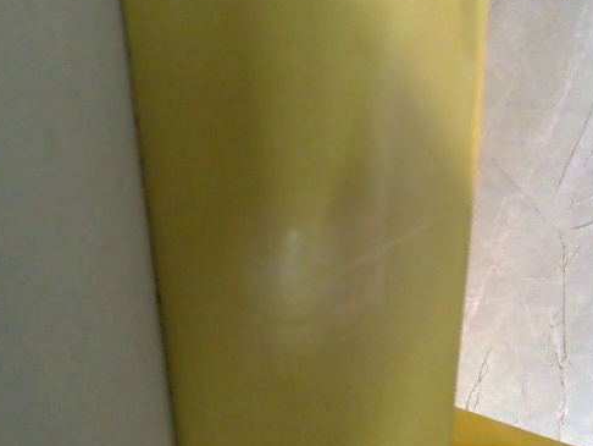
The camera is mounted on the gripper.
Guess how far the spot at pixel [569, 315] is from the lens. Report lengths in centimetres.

18.3

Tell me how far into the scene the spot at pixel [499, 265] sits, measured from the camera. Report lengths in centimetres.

17.9

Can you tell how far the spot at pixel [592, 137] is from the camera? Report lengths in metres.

0.167

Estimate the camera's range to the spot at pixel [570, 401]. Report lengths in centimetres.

19.2

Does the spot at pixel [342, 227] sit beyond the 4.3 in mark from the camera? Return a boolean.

False

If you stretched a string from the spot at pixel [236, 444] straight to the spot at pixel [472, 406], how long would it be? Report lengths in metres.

0.174

